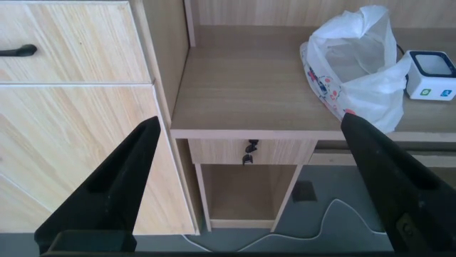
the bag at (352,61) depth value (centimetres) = 61.3
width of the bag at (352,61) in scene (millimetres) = 205
